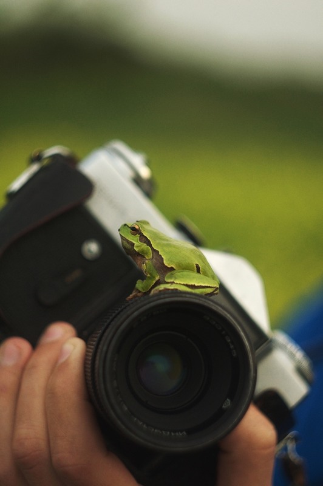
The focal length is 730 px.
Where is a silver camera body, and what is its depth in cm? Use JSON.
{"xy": [231, 270], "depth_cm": 33.0}
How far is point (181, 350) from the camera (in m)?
0.256
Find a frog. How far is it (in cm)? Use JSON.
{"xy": [166, 262], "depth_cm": 22.9}
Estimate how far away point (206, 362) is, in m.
0.252
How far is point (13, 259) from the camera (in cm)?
32.0
